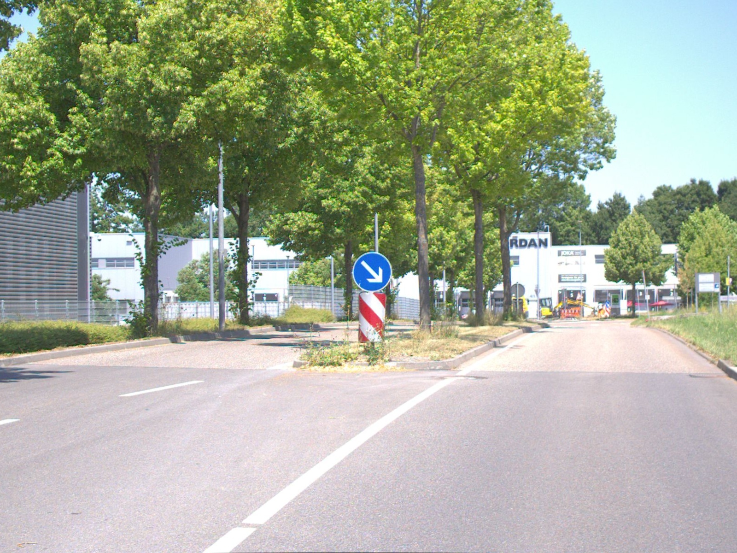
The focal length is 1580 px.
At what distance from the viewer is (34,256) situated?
5810cm

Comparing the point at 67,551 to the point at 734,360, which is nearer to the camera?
the point at 67,551

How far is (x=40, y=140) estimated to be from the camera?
3217 centimetres

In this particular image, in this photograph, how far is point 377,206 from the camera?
193ft

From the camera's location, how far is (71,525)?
8750 mm

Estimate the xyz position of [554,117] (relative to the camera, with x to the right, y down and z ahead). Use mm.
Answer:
(4871, -4135, 41450)

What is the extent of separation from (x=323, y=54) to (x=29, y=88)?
21.6ft

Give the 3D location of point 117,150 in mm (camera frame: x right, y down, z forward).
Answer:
(-5121, -2559, 32101)

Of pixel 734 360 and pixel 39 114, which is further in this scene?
pixel 39 114

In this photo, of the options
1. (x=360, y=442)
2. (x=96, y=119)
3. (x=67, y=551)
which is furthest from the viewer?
(x=96, y=119)

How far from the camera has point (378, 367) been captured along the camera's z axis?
75.6 ft

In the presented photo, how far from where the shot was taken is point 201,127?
30651 millimetres

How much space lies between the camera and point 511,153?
41682 mm

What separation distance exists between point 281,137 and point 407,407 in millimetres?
19471

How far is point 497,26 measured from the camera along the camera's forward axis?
29.1 metres

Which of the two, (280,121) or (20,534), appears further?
(280,121)

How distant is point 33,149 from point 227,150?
6.81 meters

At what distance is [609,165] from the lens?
5693cm

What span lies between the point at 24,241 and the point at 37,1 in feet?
126

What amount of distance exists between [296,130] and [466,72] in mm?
6987

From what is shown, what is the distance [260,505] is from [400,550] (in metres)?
1.51

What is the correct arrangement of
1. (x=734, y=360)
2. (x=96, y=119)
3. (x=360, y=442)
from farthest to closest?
(x=96, y=119) > (x=734, y=360) > (x=360, y=442)

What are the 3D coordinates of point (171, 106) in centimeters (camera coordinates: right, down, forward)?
(-387, -331, 3088)
